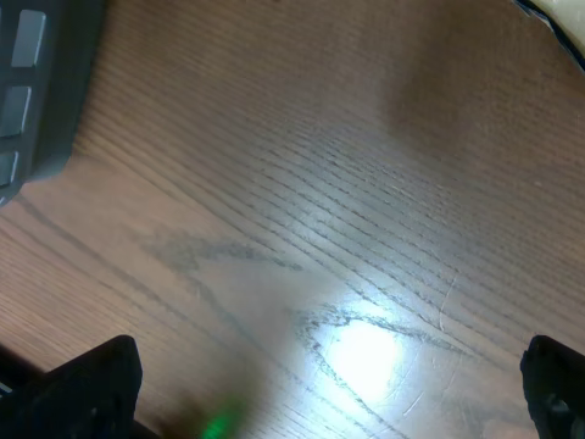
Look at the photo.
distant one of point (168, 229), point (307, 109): point (168, 229)
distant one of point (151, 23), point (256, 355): point (256, 355)
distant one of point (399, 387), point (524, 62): point (399, 387)
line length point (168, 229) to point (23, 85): 10.3cm
